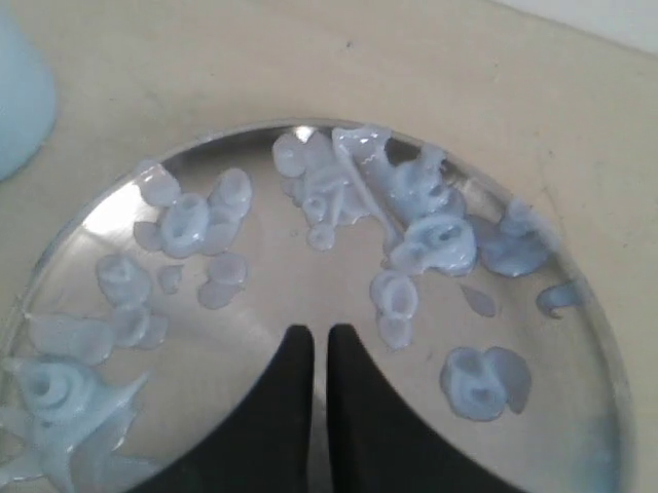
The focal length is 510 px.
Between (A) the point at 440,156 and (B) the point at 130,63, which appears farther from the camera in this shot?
(B) the point at 130,63

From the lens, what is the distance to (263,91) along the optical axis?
23.4 centimetres

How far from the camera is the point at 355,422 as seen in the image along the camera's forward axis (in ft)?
0.251

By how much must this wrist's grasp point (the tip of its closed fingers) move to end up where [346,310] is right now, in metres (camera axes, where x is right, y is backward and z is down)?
(0.007, -0.061, -0.001)

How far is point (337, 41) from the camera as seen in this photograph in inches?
9.76

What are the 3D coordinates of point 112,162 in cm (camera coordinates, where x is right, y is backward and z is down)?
(-9.2, -21.8, -2.6)

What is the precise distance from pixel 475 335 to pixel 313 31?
16.4 centimetres

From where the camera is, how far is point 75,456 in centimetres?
16.1

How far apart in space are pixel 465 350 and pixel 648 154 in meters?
0.119

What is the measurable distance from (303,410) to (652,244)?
171 mm

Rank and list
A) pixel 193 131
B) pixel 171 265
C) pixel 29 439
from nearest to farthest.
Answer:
pixel 29 439 < pixel 171 265 < pixel 193 131

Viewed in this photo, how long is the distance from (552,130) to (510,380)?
112mm

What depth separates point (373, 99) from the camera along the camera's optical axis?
23.0 cm

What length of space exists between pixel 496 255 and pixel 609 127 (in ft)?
0.286

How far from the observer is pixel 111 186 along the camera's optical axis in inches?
7.87

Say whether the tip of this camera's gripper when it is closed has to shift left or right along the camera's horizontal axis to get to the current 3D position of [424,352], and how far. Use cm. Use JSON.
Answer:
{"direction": "right", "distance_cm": 3.3}

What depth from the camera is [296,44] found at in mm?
248

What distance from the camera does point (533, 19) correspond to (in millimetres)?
252

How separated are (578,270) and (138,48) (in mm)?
218

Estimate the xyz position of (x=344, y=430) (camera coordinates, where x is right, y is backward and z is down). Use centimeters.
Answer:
(0.3, -7.6, 3.1)

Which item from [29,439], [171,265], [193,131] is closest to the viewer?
[29,439]

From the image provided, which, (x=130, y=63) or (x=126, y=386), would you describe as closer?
(x=126, y=386)

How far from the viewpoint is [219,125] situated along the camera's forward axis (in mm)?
225

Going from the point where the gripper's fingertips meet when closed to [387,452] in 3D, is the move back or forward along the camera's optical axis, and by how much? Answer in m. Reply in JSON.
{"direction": "back", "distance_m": 0.052}

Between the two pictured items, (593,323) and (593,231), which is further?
(593,231)

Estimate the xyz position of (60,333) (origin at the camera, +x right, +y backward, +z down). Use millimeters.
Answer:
(-92, -176, 38)

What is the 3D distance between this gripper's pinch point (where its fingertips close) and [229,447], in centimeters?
5.3
